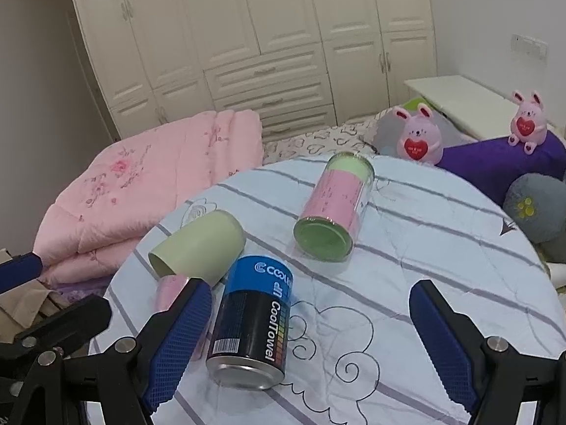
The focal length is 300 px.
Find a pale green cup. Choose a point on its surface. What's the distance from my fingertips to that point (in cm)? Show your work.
Where the fingertips would meet: at (311, 288), depth ≈ 12.9 cm
Pale green cup: at (203, 250), depth ≈ 31.3 cm
Forward = object depth - fingertip depth = 31.3 - 12.9 = 18.4 cm
Right of the fingertips ≈ -11.5 cm
Down from the fingertips ≈ 1.2 cm
Straight-line distance = √(forward² + right² + down²) = √(18.4² + (-11.5)² + 1.2²) = 21.7 cm
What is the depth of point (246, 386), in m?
0.225
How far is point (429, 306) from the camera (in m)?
0.096
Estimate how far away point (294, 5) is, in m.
1.585
